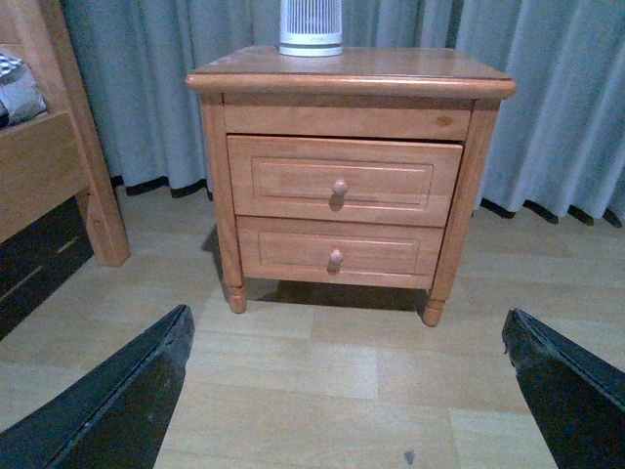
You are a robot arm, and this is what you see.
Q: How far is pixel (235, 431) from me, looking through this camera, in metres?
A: 0.603
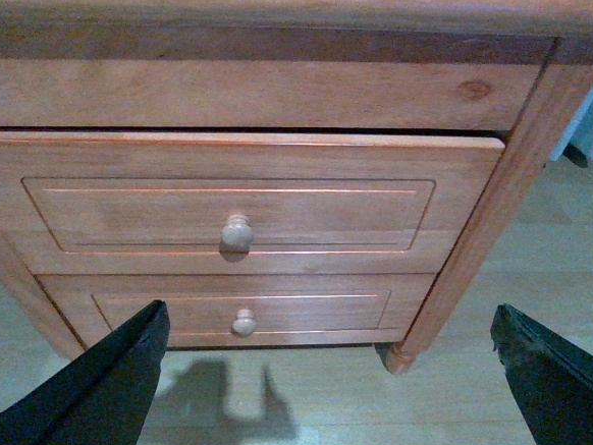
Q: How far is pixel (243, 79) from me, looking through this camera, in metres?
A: 0.229
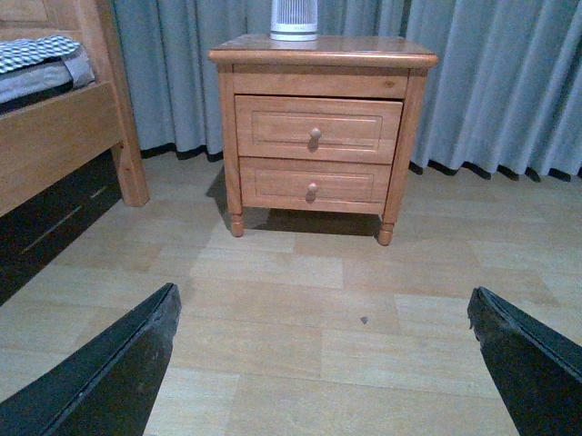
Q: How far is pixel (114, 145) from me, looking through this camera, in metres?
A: 1.011
